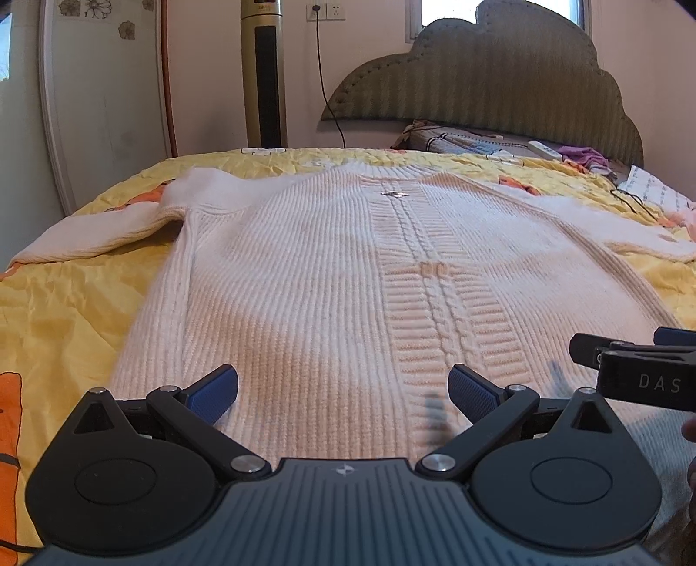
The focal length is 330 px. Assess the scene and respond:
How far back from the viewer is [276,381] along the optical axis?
0.539 feet

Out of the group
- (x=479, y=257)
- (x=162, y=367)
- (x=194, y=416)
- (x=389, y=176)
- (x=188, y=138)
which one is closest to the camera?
(x=194, y=416)

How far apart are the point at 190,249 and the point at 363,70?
1333 millimetres

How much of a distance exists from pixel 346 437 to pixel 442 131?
1236 mm

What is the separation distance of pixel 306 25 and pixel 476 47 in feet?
2.550

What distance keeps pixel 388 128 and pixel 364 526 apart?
5.057 ft

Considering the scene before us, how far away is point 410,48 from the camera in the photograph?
115.5 centimetres

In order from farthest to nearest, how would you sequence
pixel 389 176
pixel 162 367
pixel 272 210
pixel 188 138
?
pixel 188 138
pixel 389 176
pixel 272 210
pixel 162 367

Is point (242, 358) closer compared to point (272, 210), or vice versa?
point (242, 358)

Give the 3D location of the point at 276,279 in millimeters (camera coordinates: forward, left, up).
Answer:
(240, 50, 8)

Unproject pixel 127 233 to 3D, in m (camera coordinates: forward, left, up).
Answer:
(0.288, 0.230, 0.060)

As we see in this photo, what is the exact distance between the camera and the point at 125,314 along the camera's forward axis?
0.684ft

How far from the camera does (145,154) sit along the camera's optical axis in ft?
3.590

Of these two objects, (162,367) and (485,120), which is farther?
(485,120)

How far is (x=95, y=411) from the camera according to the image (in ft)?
0.231

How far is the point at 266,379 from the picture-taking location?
165 millimetres

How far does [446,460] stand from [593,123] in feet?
7.008

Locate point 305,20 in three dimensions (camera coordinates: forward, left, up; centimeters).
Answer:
(105.1, 16.9, 117.1)

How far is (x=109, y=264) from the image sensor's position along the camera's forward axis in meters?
0.270

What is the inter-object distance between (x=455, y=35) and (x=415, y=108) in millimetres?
432

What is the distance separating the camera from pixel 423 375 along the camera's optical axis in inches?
6.76

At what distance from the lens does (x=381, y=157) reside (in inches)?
24.61

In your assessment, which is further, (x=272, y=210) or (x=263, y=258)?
(x=272, y=210)
